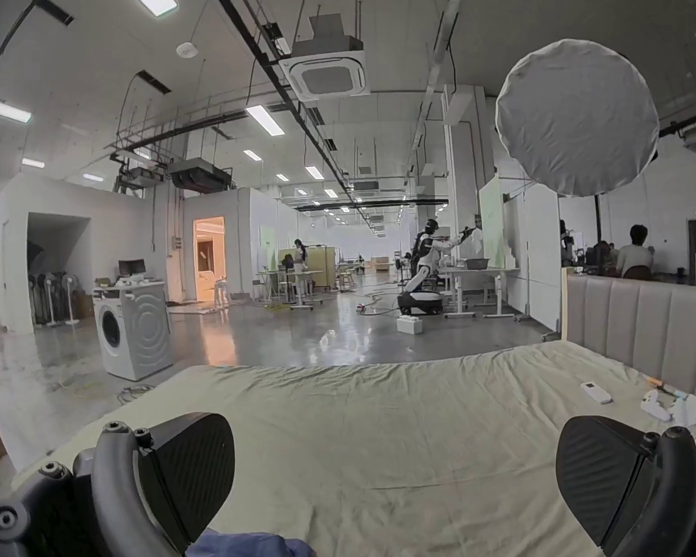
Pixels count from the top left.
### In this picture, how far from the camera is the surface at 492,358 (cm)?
I'd estimate 115 cm.

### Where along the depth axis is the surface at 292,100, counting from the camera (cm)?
The depth is 431 cm.

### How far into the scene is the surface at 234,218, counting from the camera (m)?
Close to 7.17 m.

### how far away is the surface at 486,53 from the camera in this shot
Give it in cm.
It's roughly 407 cm from the lens.

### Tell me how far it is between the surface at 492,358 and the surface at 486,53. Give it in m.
Looks like 5.97 m.

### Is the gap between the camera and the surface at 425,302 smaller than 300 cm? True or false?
false

